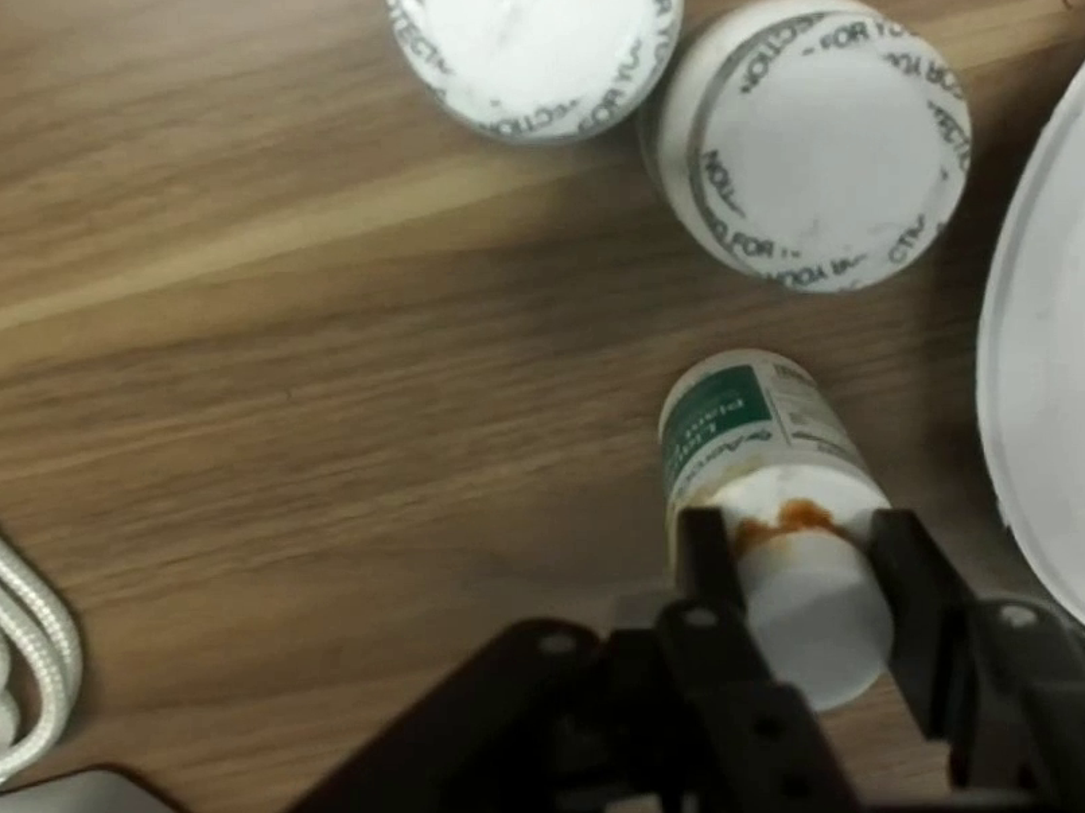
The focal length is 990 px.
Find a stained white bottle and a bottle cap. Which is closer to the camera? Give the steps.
Stained white bottle: at (759, 455), depth ≈ 17.5 cm
Bottle cap: at (532, 27), depth ≈ 13.3 cm
Depths: 13.3 < 17.5
Answer: bottle cap
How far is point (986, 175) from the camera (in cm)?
22.7
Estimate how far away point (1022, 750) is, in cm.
10.2
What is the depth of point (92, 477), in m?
0.241
